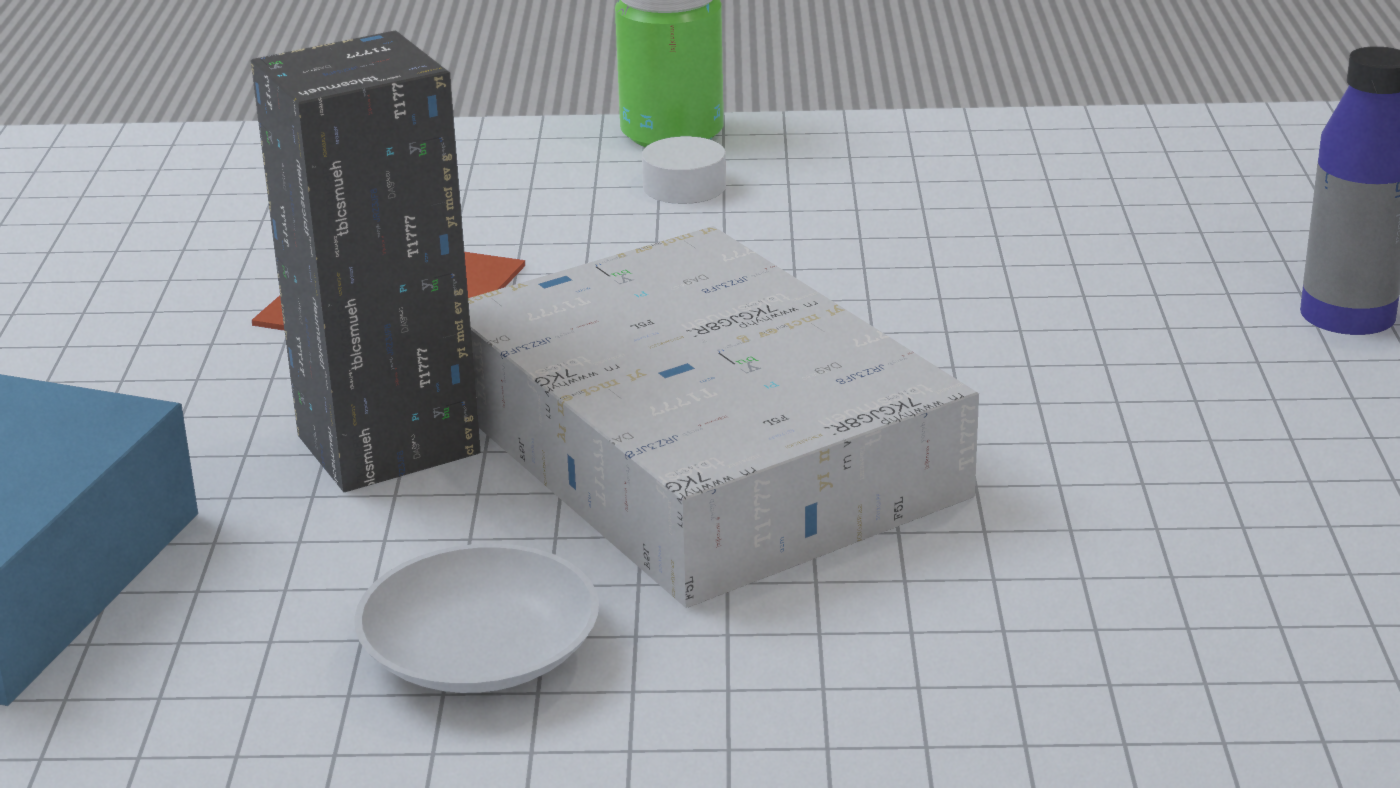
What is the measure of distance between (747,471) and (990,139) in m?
0.499

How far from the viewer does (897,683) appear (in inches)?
35.40

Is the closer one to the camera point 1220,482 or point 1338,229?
point 1220,482

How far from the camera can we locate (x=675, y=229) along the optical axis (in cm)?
127.2

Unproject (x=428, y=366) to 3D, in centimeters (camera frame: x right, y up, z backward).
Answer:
(-12.3, 1.2, -102.7)

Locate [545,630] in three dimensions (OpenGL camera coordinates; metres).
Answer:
(-0.063, -0.097, -0.928)

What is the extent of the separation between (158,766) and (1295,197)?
737 millimetres

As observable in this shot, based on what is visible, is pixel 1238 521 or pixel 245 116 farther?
pixel 245 116

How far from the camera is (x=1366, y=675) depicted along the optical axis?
89.7 centimetres

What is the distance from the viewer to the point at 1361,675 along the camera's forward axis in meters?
0.897

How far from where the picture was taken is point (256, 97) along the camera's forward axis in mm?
993

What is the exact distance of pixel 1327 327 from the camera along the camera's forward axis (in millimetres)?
1149

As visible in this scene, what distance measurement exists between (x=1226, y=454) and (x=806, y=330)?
7.94 inches

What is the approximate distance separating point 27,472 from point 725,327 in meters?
0.316

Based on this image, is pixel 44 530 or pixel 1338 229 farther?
pixel 1338 229

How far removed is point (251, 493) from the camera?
103.5cm

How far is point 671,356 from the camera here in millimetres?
1027

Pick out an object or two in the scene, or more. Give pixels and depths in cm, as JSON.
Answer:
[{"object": "bottle", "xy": [1357, 204], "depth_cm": 111.2}]
